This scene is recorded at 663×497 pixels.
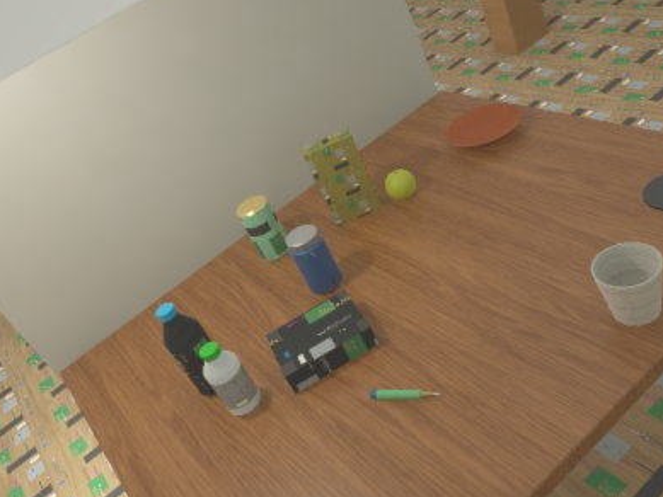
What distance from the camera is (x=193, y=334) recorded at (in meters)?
1.146

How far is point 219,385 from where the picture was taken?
3.615ft

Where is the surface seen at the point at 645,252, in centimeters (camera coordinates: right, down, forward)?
(42.0, 0.6, 96.0)

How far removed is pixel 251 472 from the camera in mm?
1040

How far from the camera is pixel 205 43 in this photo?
1436mm

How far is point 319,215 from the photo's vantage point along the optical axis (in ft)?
4.975

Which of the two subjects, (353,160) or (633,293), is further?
(353,160)

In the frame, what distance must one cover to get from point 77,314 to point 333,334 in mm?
607

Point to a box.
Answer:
(321, 341)

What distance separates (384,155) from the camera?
5.268 feet

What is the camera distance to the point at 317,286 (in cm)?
128.0

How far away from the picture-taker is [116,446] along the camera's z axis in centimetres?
120.0

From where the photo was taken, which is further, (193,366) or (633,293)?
(193,366)

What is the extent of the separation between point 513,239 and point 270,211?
0.471 metres

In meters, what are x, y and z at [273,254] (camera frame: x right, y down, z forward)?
(-0.114, 0.011, 1.434)

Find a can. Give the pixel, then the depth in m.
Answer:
[263,227], 1.399 m

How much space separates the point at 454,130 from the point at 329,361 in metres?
0.651

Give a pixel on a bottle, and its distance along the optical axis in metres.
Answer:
(229, 378), 1.098 metres

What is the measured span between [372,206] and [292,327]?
0.356 m

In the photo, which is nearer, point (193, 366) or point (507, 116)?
point (193, 366)
